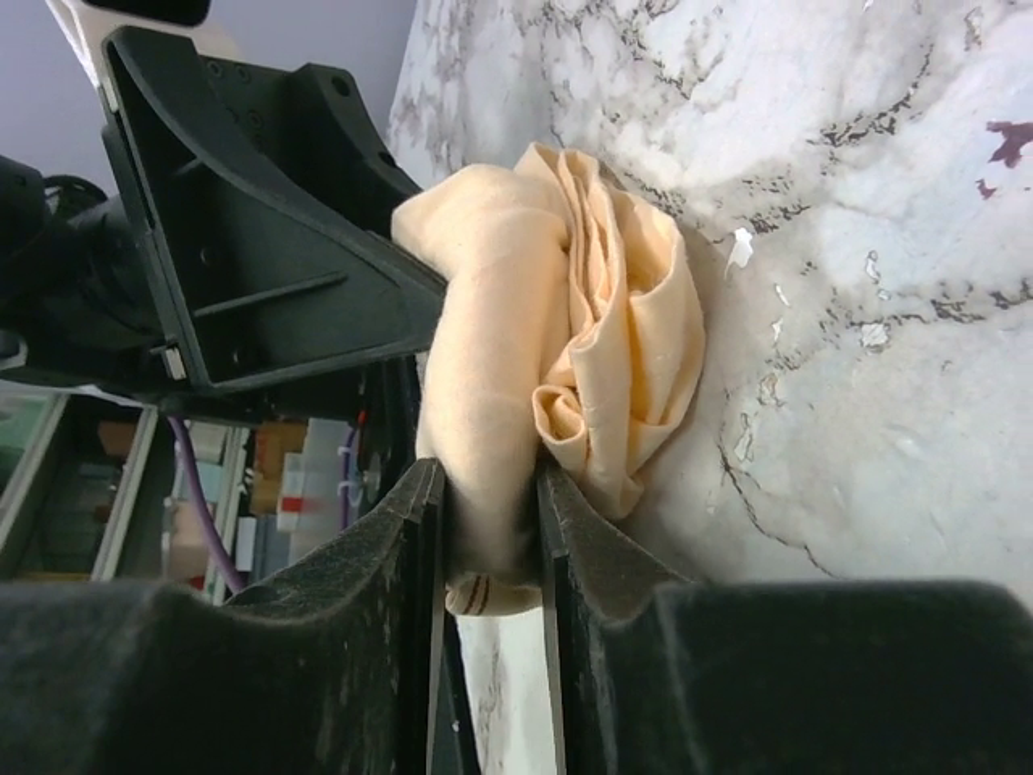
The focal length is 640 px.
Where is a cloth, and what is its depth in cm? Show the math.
Position in the image: (568, 346)
Opposite edges: (423, 390), (700, 359)
Size in the image = √((700 - 423)² + (390 - 359)²) = 279 px
Actual size ≈ 5.9 cm
Depth = focal length · actual size / size in the image = 640 · 5.9 / 279 = 13.5 cm
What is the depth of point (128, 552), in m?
2.33
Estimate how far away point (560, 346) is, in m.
0.14
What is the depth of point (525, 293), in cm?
13.7
